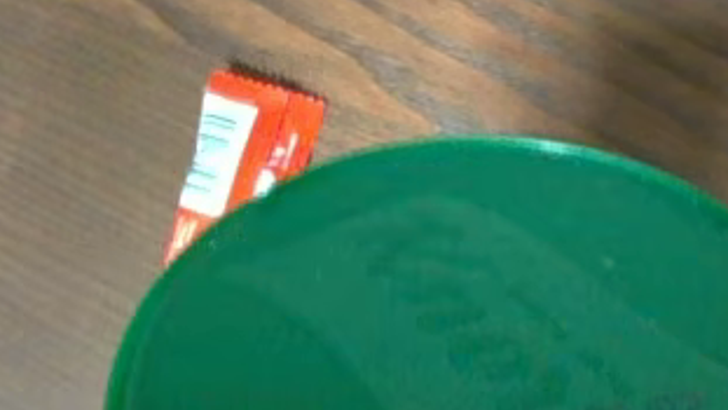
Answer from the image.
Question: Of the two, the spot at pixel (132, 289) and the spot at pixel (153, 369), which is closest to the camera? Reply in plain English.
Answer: Of the two, the spot at pixel (132, 289) and the spot at pixel (153, 369), the one nearest the camera is the spot at pixel (153, 369).

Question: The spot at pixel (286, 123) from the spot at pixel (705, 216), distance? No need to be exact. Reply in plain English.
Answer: A straight line from the spot at pixel (286, 123) to the spot at pixel (705, 216) would be 16 cm long.

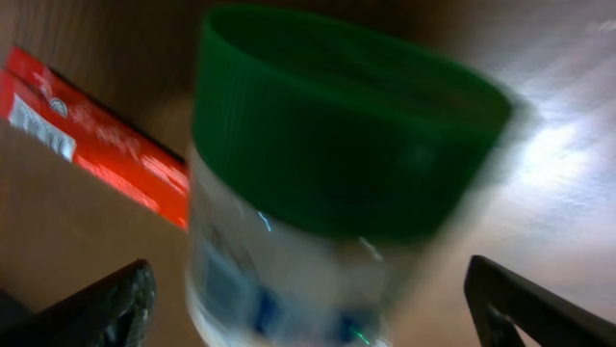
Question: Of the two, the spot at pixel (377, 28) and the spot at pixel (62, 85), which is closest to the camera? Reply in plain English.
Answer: Of the two, the spot at pixel (377, 28) and the spot at pixel (62, 85), the one nearest the camera is the spot at pixel (377, 28).

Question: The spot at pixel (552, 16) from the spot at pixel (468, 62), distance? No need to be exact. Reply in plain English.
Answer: A straight line from the spot at pixel (552, 16) to the spot at pixel (468, 62) would be 2 cm long.

